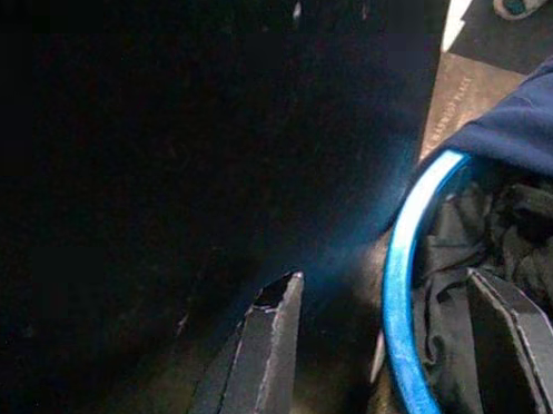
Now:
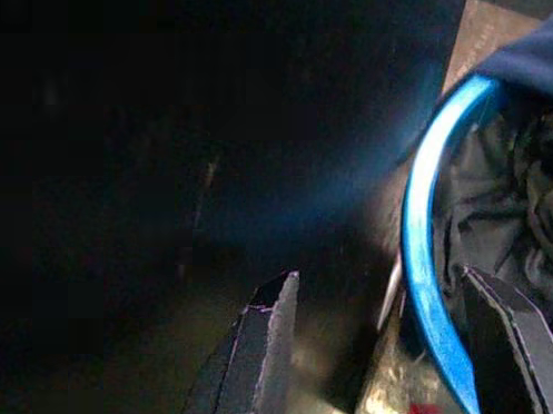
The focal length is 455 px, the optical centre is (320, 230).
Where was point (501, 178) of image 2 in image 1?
[478, 246]
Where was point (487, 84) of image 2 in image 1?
[460, 156]
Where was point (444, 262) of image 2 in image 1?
[424, 335]
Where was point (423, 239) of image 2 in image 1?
[403, 312]
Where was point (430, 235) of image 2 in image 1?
[409, 308]
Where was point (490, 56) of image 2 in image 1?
[459, 131]
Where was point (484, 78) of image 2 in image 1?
[456, 152]
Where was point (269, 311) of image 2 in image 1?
on the gripper
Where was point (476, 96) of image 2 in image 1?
[449, 167]
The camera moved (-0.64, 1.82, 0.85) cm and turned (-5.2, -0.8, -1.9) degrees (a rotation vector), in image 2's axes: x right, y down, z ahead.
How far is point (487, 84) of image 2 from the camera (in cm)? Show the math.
Same point in image 1: (460, 156)
Lens distortion: small
Corrected for the turn = (460, 156) rotated by (5.2, 0.8, 1.9) degrees = (473, 117)
Disparity in y = 117 - 84 = 33 px
Pixels from centre = 117 - 230 = -113 px
Depth = (focal length × move down - pixels from centre × move ahead) / disparity = (455 × 1.82 - (-113) × 0.85) / 33 = (828.1 - (-96.05)) / 33 = 924.15 / 33 = 28.0 cm
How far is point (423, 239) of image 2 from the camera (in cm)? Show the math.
Same point in image 1: (403, 312)
Lens distortion: small
Corrected for the turn = (403, 312) rotated by (5.2, 0.8, 1.9) degrees = (406, 273)
Disparity in y = 273 - 239 = 34 px
Pixels from centre = 273 - 230 = 43 px
Depth = (focal length × move down - pixels from centre × move ahead) / disparity = (455 × 1.82 - 43 × 0.85) / 34 = (828.1 - 36.55) / 34 = 791.55 / 34 = 23.3 cm
